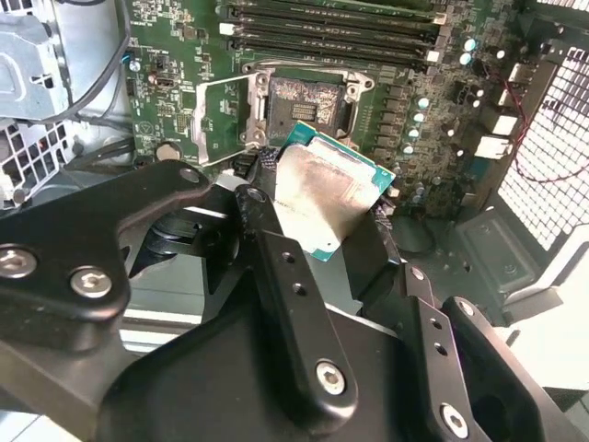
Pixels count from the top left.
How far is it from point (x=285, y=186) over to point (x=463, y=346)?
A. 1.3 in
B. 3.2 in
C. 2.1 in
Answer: B
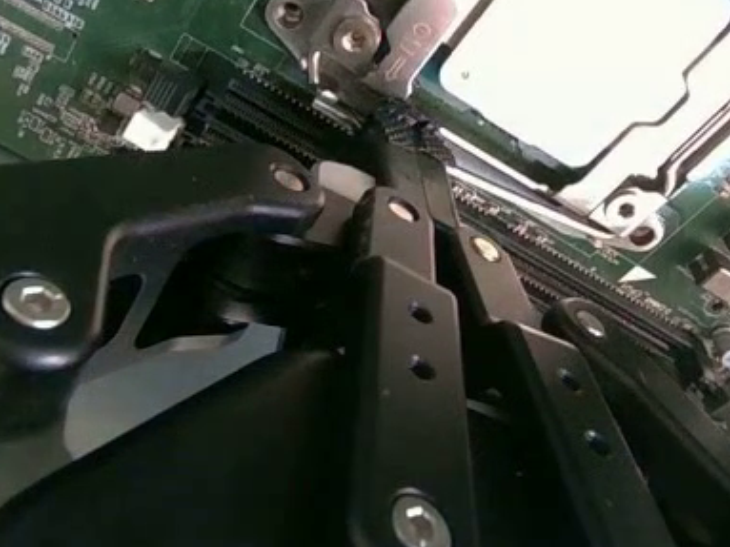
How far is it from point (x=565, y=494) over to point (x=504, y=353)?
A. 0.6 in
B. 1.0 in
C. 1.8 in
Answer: B
